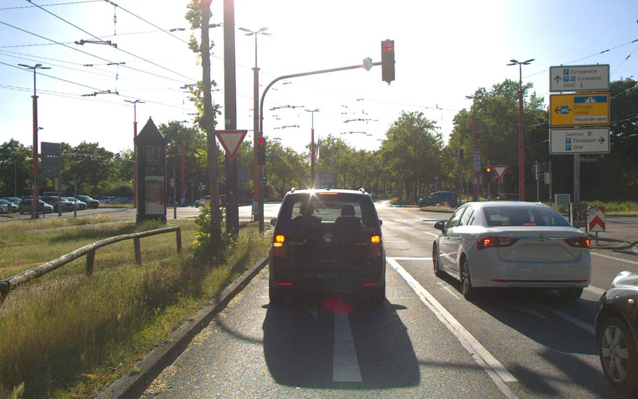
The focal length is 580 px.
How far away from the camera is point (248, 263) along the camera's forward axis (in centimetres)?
1189

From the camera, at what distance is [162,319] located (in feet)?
21.0

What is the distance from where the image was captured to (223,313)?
751 cm

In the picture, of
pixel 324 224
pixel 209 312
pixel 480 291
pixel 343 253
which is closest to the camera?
pixel 209 312

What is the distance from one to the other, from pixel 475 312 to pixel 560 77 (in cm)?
1711

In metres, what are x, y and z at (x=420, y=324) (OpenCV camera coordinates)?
(1.27, 1.49, 7.19)

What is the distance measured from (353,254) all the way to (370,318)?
889 millimetres

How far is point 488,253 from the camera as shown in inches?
326

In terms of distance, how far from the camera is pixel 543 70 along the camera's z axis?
22.1m

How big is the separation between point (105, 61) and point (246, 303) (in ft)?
50.7

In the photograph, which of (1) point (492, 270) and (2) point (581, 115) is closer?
(1) point (492, 270)

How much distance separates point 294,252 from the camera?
26.6 ft

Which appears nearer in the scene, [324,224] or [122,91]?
[324,224]

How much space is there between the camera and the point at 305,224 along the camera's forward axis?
967 centimetres

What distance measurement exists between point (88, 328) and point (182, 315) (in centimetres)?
139

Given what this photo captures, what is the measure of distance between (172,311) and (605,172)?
223ft

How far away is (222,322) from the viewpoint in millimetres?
7075

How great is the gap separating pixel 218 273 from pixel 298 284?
2625 millimetres

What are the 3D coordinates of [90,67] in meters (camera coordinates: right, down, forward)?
(-8.77, -4.84, 22.40)

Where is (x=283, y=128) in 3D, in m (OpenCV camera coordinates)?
(-2.01, -3.88, 33.17)

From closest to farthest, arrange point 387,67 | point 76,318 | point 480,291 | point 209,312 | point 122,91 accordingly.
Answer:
1. point 76,318
2. point 209,312
3. point 480,291
4. point 387,67
5. point 122,91

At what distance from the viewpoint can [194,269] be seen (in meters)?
10.3

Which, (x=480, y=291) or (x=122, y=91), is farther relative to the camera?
(x=122, y=91)
